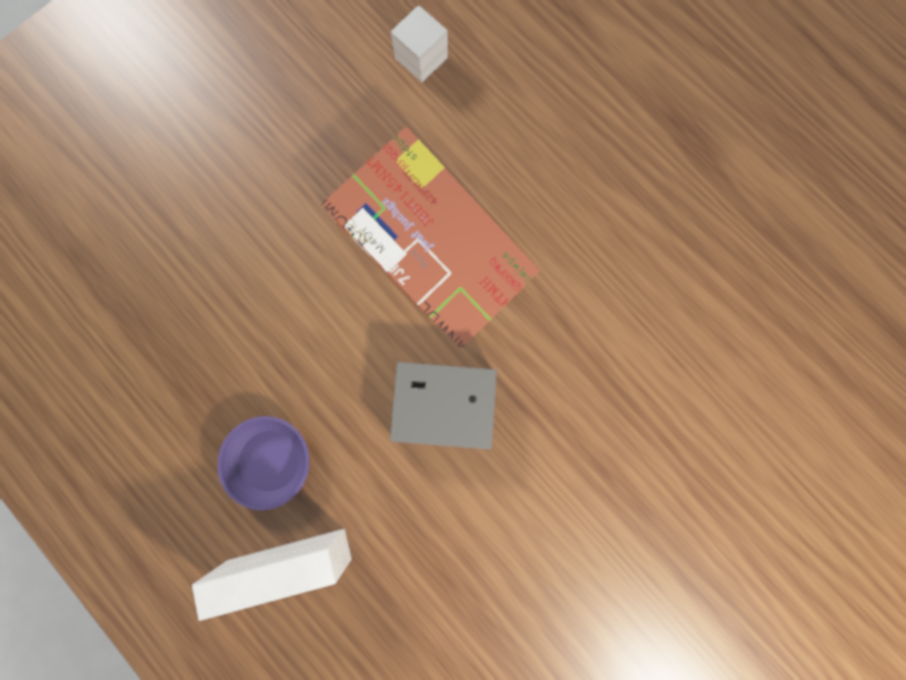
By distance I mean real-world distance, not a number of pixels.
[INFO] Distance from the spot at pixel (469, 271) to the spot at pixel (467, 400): 10.4 cm
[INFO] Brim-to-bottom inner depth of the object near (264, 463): 1.2 cm
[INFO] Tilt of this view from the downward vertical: 7 deg
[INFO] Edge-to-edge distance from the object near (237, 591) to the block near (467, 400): 7.7 cm
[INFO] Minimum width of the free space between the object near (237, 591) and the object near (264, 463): 3.0 cm
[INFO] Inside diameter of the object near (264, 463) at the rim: 6.4 cm
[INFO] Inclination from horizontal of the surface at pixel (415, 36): 0 deg
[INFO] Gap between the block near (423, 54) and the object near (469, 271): 5.7 cm
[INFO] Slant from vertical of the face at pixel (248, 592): 90 deg
